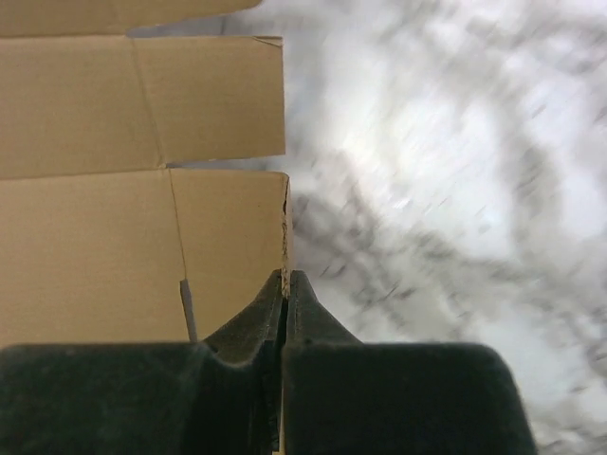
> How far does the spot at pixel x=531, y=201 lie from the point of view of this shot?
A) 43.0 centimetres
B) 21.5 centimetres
B) 21.5 centimetres
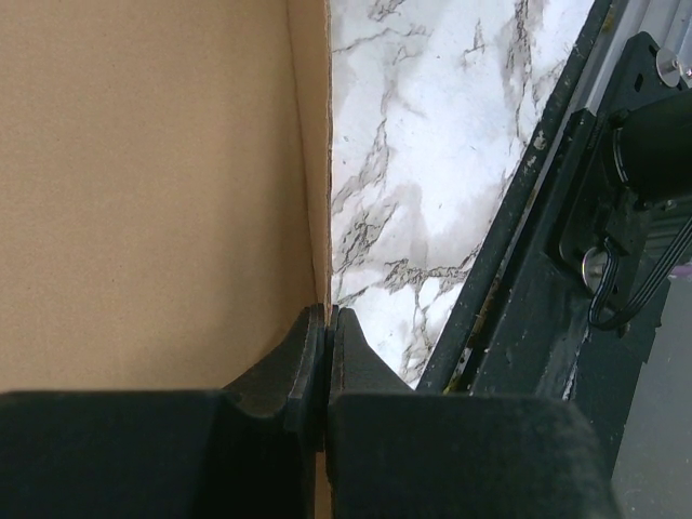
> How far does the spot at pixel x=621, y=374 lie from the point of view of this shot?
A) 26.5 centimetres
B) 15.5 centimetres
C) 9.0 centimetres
A) 26.5 centimetres
